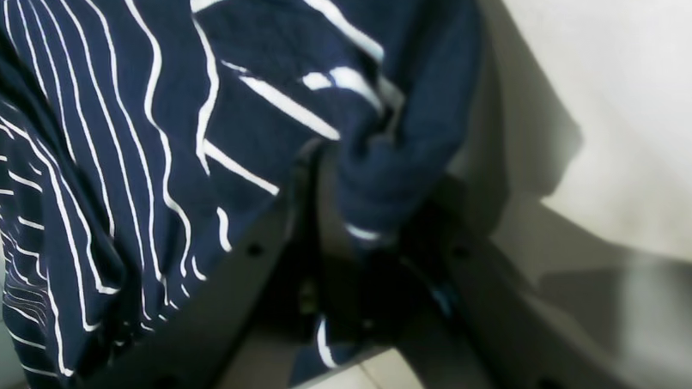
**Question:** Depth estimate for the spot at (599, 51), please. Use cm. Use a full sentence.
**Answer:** From where the picture was taken, the spot at (599, 51) is about 9 cm away.

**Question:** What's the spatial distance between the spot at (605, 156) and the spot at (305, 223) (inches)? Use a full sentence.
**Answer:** The distance from the spot at (605, 156) to the spot at (305, 223) is 2 in.

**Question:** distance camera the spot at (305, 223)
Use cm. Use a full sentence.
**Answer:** The camera sees the spot at (305, 223) at a depth of 9 cm.

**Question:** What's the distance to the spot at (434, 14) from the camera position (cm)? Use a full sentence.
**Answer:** Measured from the camera, the spot at (434, 14) is 9 cm away.

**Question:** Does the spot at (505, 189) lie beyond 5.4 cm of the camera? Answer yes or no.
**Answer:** yes

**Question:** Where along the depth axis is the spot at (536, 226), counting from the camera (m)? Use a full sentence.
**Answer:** In this image, the depth of the spot at (536, 226) is roughly 0.10 m.

